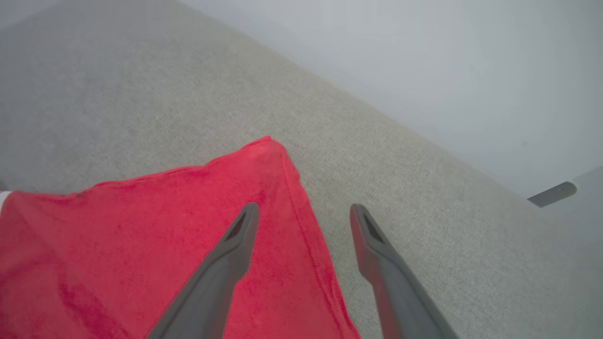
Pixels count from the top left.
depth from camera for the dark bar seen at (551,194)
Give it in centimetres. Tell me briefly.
The distance between the lens and the dark bar seen at (551,194) is 44.0 centimetres.
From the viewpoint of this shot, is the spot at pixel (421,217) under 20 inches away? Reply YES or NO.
YES
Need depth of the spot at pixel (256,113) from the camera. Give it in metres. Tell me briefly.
In camera coordinates, the spot at pixel (256,113) has a depth of 0.283 metres.
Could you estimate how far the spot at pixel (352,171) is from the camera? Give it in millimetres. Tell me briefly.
In this image, the depth of the spot at pixel (352,171) is roughly 258 millimetres.
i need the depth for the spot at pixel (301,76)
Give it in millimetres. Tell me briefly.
The distance between the lens and the spot at pixel (301,76) is 338 millimetres.
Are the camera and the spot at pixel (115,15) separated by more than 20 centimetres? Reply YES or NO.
YES
